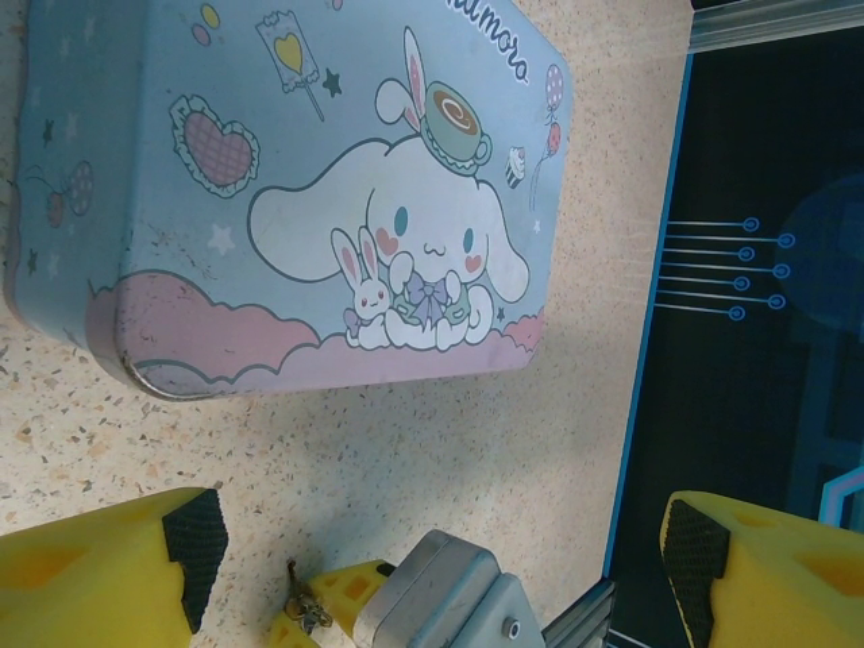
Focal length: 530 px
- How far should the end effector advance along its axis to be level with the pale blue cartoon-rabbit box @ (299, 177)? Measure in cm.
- I'd say 5.2 cm.
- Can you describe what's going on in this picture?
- A pale blue tin with cartoon artwork rests on a speckled, light-coloured surface, next to a dark mat or panel with blue line graphics. Yellow gripper fingers with black pads reach in from the bottom corners. Between them, at the bottom, are a grey mechanical part, more yellow pieces and a small brassy object.
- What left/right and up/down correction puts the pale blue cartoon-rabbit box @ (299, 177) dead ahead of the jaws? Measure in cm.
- Roughly 3.2 cm left and 4.8 cm up.
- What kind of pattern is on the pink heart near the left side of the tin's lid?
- A checked, criss-cross pattern with a frilly border
